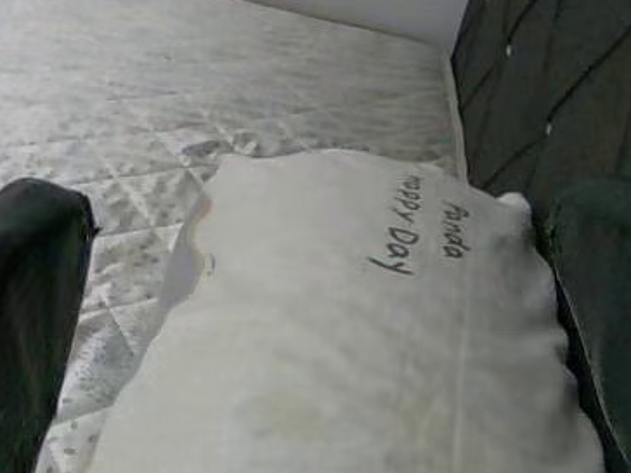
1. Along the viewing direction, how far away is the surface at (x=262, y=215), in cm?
56.5 centimeters
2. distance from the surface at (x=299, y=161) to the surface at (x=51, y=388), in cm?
58.0 centimeters
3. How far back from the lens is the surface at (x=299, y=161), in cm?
66.1 centimeters
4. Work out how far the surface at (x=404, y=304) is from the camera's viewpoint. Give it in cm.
46.2 centimeters
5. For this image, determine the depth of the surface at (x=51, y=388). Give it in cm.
8.9 centimeters
